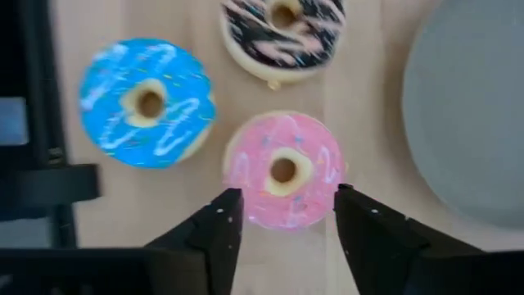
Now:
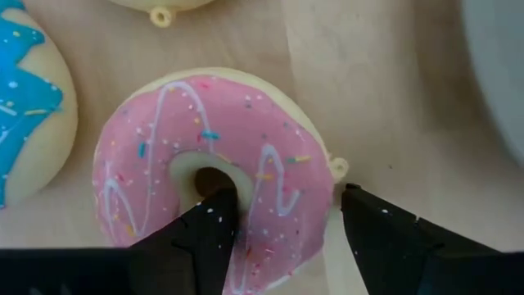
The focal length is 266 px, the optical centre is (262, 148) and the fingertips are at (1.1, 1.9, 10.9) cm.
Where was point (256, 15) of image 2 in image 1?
[311, 88]
